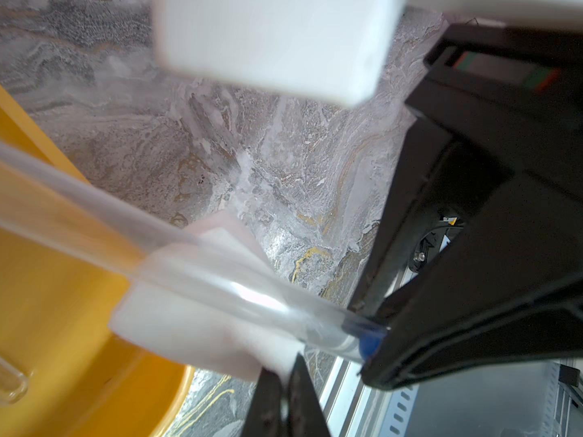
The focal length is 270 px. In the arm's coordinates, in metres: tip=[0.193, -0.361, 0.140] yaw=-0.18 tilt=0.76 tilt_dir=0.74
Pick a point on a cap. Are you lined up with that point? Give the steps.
Cap: at (368, 344)
Spot straight below the gripper: (201, 301)
Offset right in the picture ≈ 0.026 m
Offset up in the picture ≈ 0.007 m (measured parallel to the ground, though from here the point appears below the landing spot)
Picture right, in the arm's axes = (cos(yaw), sin(yaw)) = (cos(-0.18), sin(-0.18)) = (0.984, -0.179)
Picture up, in the arm's axes = (-sin(yaw), cos(yaw)) = (0.179, 0.984)
Move = offset right × picture right + offset up × picture up = 0.026 × (0.984, -0.179) + 0.007 × (0.179, 0.984) = (0.027, 0.002) m
New position = tip + move = (0.193, -0.361) + (0.027, 0.002) = (0.220, -0.359) m
Distance to move = √(0.027² + 0.002²) = 0.027 m
Lined up (within 0.02 m)? 0.027 ≥ 0.02, so no
